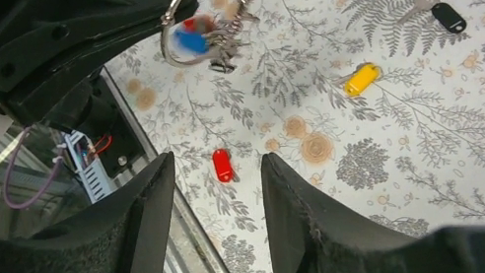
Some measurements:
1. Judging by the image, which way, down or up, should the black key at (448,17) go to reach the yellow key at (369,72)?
Down
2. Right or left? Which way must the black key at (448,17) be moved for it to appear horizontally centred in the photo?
Left
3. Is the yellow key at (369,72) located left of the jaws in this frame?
Nope
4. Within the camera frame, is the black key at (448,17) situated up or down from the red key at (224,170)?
Up
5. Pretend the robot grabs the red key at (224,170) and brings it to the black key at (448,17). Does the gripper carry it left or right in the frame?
Right
